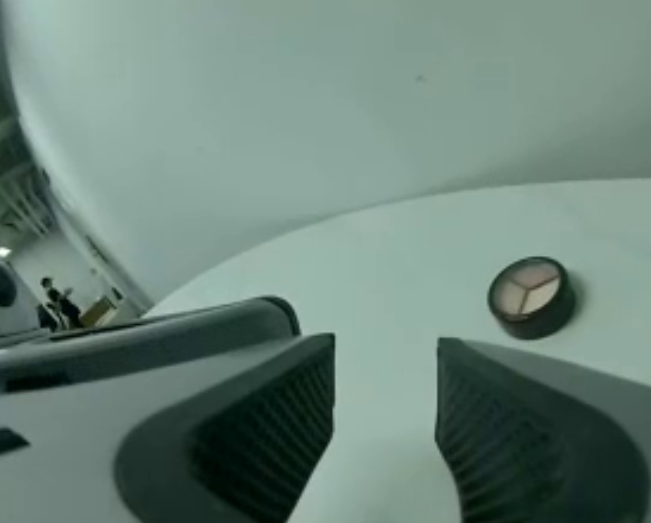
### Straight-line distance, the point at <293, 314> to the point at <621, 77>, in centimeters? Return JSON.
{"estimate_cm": 29.4}

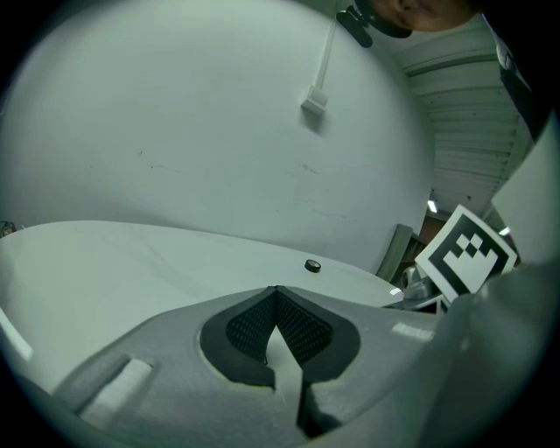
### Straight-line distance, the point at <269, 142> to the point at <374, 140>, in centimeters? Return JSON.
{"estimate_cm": 62.2}

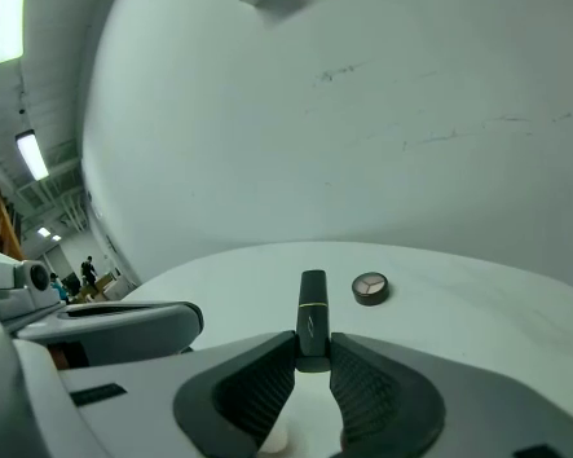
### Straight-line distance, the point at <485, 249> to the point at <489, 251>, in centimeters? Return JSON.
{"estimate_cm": 1.1}

